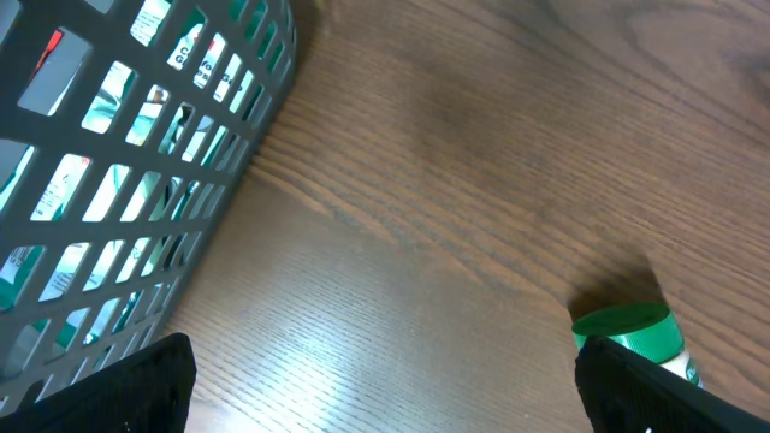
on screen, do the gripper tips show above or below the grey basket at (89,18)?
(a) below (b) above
(a) below
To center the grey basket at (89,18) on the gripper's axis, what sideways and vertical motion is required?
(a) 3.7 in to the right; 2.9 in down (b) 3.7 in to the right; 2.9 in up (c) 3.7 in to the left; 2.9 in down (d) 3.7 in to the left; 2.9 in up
(d) 3.7 in to the left; 2.9 in up
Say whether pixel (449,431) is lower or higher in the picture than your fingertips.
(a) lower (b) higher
(a) lower
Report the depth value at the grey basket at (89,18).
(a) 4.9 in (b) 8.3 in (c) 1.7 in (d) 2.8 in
(a) 4.9 in
